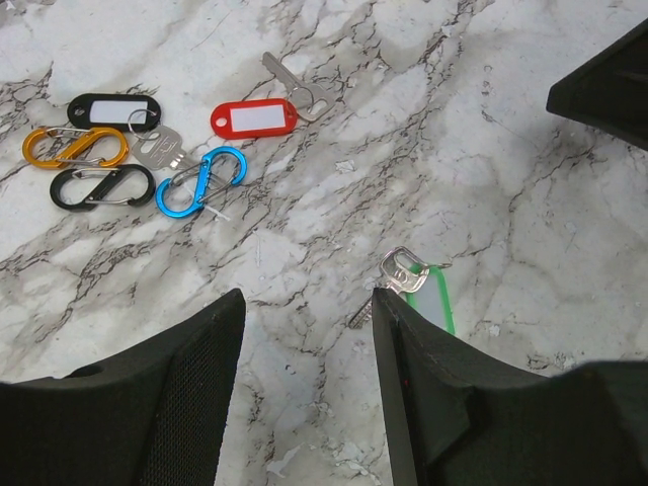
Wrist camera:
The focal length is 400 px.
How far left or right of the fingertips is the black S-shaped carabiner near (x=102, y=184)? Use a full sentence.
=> The left/right gap between the gripper fingers and the black S-shaped carabiner near (x=102, y=184) measures 108 millimetres left.
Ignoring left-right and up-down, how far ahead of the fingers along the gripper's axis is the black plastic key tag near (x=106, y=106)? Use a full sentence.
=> Only counting the approach direction, the black plastic key tag near (x=106, y=106) is forward of the fingertip plane by 117 millimetres.
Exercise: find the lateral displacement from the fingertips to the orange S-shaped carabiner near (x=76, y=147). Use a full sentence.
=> For the fingers to line up with the orange S-shaped carabiner near (x=76, y=147), the hand should shift 124 millimetres left.
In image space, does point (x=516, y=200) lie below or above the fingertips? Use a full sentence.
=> In the photo, point (x=516, y=200) is above the fingertips.
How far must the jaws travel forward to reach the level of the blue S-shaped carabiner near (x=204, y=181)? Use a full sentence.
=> Ignoring sideways offset, the blue S-shaped carabiner near (x=204, y=181) is ahead of the fingertips along the approach axis by 79 millimetres.
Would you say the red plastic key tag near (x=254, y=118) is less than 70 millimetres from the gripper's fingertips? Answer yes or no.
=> No.
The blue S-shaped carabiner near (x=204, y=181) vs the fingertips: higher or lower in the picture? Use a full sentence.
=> The blue S-shaped carabiner near (x=204, y=181) is higher in the picture.
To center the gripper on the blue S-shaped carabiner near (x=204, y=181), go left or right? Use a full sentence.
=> To grasp the blue S-shaped carabiner near (x=204, y=181), the jaws have to slide left.
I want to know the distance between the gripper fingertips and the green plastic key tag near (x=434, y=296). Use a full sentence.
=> From the fingertips, the distance to the green plastic key tag near (x=434, y=296) comes to 94 millimetres.
